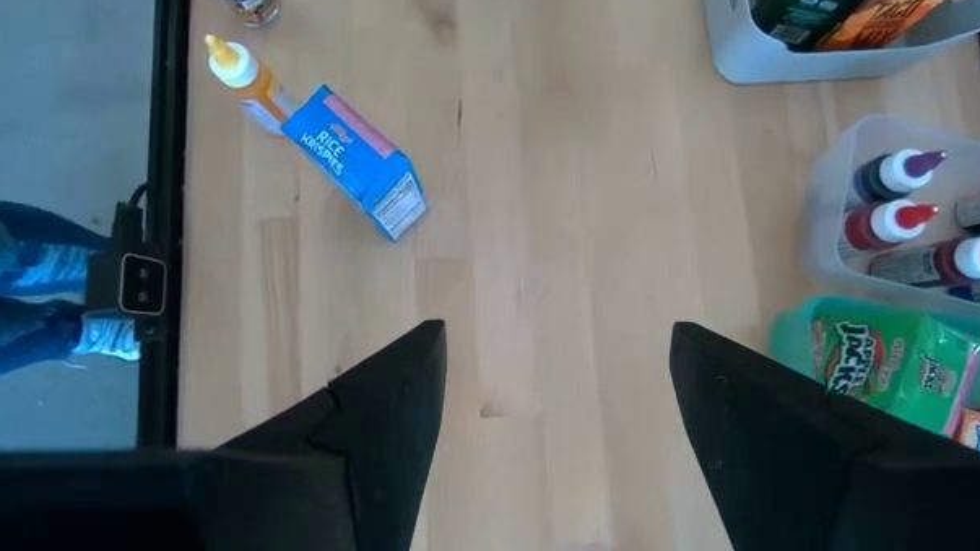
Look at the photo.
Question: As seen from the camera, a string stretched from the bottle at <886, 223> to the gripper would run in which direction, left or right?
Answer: left

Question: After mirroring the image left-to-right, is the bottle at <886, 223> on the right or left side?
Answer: left

